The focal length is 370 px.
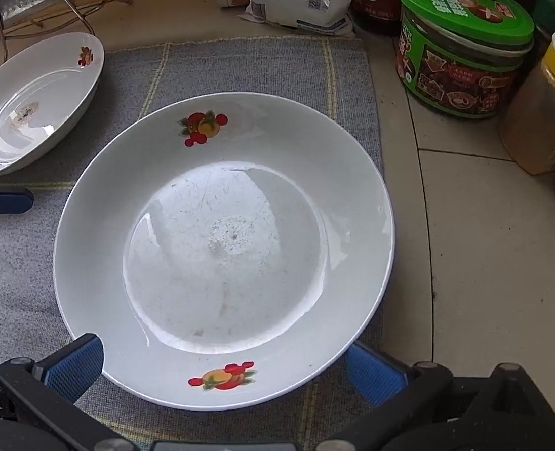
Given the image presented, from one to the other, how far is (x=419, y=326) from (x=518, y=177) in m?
0.139

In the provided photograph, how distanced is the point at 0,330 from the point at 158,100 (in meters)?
0.215

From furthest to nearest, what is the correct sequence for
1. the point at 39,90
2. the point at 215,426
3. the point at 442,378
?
the point at 39,90 > the point at 215,426 > the point at 442,378

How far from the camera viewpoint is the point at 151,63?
1.018 feet

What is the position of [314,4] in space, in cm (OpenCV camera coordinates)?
(3.6, -18.3, 27.6)

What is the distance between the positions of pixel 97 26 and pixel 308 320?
40.2 cm

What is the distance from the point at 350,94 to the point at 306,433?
23.0 centimetres

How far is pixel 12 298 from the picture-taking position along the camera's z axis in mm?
213

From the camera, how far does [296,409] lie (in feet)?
0.584

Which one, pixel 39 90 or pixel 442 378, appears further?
pixel 39 90

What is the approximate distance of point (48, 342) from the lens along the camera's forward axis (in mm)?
200

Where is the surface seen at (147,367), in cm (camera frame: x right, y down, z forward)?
(-5.8, 6.4, 15.6)

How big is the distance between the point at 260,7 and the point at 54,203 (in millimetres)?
247

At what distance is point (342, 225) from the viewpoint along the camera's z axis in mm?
200

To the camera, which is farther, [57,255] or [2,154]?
[2,154]

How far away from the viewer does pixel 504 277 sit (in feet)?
0.668

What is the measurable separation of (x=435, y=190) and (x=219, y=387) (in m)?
0.179

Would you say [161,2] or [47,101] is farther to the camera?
[161,2]

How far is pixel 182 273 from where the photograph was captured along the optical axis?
0.208m

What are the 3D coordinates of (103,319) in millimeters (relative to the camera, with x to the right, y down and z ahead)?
(-91, 49, 180)

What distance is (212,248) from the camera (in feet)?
0.697

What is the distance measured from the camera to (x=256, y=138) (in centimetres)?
23.0

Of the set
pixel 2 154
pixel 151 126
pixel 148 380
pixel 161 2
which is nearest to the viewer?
pixel 148 380
